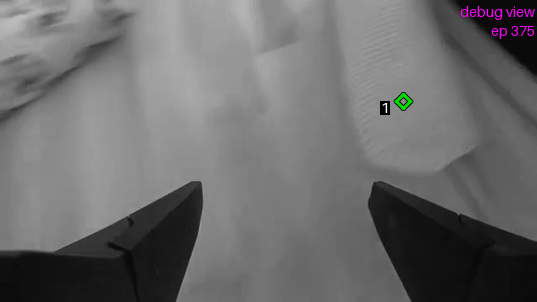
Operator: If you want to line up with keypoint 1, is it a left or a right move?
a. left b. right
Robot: b
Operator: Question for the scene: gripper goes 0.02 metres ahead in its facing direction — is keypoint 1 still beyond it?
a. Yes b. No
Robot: a
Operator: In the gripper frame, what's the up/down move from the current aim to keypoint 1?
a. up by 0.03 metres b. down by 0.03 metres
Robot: a
